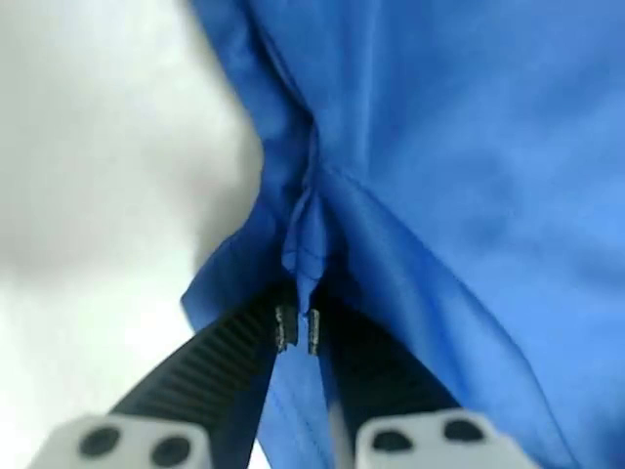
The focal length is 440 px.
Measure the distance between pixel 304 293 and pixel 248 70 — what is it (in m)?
0.057

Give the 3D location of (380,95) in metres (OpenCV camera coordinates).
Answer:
(0.013, -0.032, 0.101)

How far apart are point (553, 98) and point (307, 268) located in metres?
0.071

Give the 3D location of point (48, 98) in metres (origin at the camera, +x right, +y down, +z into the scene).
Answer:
(-0.064, -0.032, 0.102)

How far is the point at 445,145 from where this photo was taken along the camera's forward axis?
10.4cm

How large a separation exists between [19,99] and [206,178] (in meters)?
0.046

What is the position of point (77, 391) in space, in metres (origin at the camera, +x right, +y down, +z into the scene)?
(-0.077, 0.049, 0.138)

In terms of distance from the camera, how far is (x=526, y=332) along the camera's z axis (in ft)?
0.403

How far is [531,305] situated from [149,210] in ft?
0.342

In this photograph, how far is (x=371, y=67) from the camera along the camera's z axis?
0.098m

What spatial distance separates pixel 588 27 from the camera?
0.095 m

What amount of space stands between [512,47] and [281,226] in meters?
0.066

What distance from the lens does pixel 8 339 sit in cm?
13.0

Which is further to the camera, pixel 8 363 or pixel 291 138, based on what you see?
pixel 8 363

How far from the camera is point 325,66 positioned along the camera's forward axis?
0.097 metres

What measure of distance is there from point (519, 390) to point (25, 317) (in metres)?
0.144

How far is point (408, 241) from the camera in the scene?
113 mm

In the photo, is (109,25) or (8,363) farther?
(8,363)

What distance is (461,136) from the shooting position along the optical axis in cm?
10.3

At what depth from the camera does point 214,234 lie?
0.117 metres
